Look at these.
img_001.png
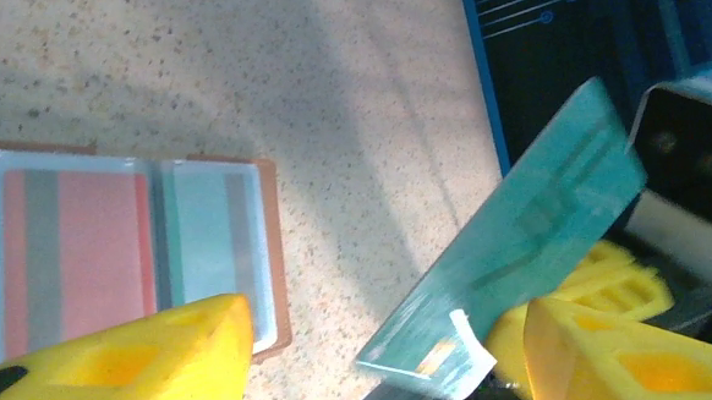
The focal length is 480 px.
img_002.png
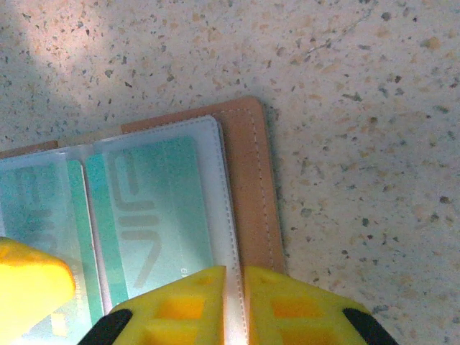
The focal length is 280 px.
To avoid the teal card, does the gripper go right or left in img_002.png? Right.
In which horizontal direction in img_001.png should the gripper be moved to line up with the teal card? Right.
